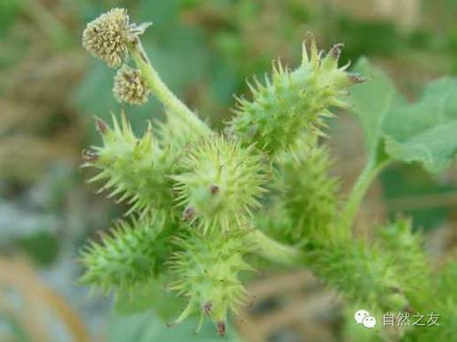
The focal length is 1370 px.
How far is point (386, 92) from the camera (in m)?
0.254
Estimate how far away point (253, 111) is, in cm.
19.8
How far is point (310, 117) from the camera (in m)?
0.196
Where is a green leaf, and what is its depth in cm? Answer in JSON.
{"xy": [373, 101], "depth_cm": 25.0}
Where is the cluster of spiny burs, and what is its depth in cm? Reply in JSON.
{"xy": [229, 189], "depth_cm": 19.1}
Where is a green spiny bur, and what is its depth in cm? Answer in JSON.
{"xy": [293, 102], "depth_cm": 19.4}
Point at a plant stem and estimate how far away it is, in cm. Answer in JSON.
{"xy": [164, 89], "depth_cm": 19.8}
